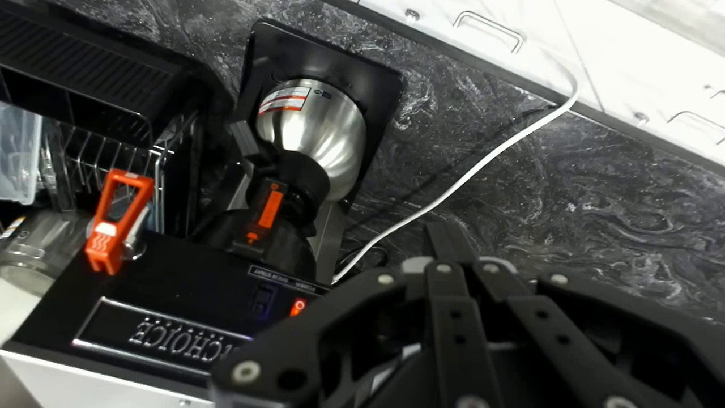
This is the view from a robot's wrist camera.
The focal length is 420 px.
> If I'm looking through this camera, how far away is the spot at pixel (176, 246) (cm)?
31.8 cm.
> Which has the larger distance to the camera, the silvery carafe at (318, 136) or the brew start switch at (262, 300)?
The silvery carafe.
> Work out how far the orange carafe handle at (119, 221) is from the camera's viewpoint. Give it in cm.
27.1 cm.
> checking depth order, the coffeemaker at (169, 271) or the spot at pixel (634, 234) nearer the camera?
The coffeemaker at (169, 271).
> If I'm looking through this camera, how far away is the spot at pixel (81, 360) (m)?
0.251 m.
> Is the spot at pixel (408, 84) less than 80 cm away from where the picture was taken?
Yes.
